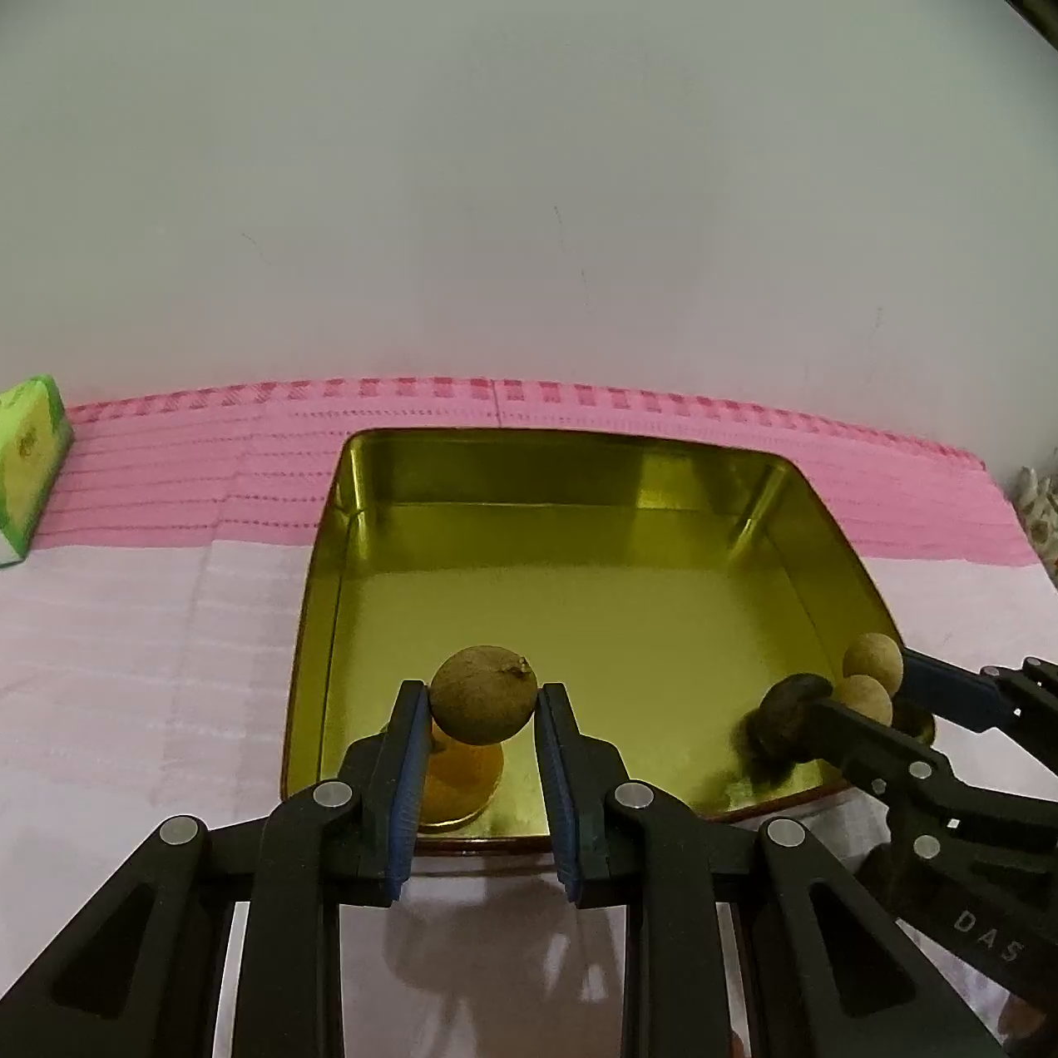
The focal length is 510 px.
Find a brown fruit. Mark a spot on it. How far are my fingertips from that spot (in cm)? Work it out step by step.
Where the fingertips would meet: pixel (478, 694), depth ~ 13.1 cm
Brown fruit: pixel (484, 692), depth ~ 10.6 cm
Forward = object depth - fingertip depth = 10.6 - 13.1 = -2.5 cm
Right of the fingertips ~ 0.1 cm
Down from the fingertips ~ -0.7 cm
Straight-line distance = sqrt(forward**2 + right**2 + down**2) = sqrt((-2.5)**2 + 0.1**2 + (-0.7)**2) = 2.6 cm
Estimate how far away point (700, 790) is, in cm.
16.9
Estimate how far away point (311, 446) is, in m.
0.290
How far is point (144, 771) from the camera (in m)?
0.154
